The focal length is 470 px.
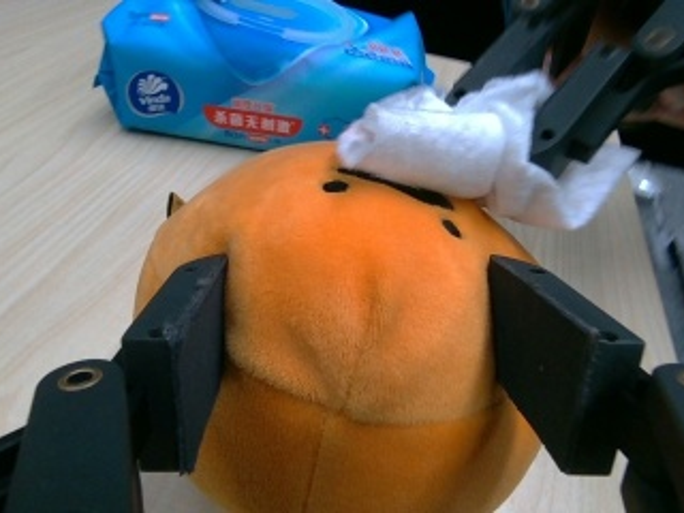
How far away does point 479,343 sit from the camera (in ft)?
0.28

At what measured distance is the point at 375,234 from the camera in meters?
0.09

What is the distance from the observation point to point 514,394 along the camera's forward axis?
84 millimetres

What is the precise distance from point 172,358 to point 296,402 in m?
0.03

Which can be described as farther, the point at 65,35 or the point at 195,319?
the point at 65,35

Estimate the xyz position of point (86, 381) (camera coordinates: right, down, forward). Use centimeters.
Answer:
(-3.4, 1.7, 6.0)

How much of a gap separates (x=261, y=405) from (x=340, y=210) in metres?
0.04

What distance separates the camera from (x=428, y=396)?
80mm

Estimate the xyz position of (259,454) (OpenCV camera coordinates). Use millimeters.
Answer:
(-15, 36, 83)

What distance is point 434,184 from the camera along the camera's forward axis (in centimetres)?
10.4

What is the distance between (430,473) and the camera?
0.08 meters

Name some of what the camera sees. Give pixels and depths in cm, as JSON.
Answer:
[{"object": "orange plush toy", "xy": [355, 353], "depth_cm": 7.8}]

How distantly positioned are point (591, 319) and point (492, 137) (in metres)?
0.05

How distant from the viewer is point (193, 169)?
280 millimetres

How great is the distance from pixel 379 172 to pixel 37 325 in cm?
17.4

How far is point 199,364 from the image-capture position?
7.3 centimetres

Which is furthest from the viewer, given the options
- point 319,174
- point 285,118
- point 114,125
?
point 114,125
